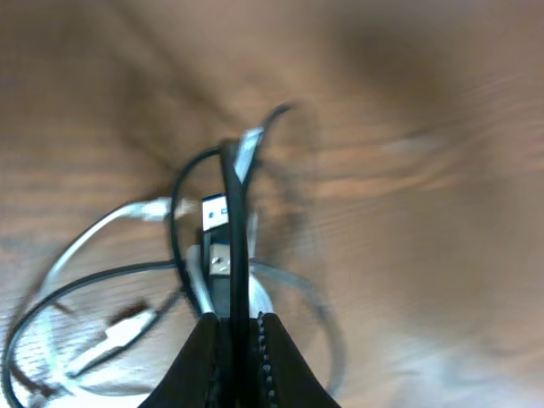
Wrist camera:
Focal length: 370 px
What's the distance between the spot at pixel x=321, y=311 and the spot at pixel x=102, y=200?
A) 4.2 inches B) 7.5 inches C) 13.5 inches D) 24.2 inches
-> B
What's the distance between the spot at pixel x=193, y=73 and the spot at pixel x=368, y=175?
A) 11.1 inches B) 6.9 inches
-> B
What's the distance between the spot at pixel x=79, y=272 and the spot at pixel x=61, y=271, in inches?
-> 0.4 inches
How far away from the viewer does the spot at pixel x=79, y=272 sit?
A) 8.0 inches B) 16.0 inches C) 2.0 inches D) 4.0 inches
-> A
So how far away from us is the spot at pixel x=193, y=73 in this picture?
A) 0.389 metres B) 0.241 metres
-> B
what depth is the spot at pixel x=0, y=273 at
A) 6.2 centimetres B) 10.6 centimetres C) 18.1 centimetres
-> C
